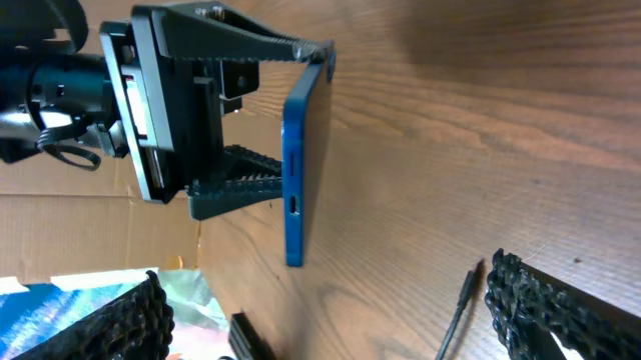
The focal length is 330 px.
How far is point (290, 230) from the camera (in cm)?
12.9
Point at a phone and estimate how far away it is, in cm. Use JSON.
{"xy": [307, 103], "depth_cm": 12.2}
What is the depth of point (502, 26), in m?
0.247
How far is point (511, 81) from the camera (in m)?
0.239
